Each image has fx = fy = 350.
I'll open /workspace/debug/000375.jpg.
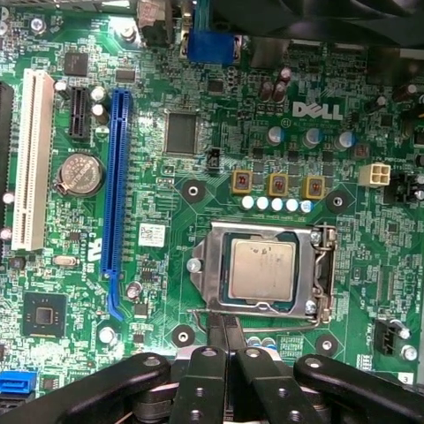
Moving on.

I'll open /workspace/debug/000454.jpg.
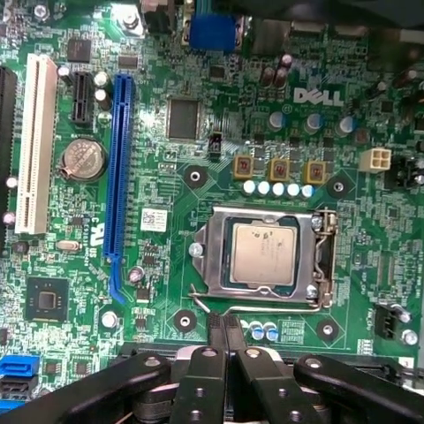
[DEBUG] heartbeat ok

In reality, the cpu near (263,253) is 3.2 centimeters wide.
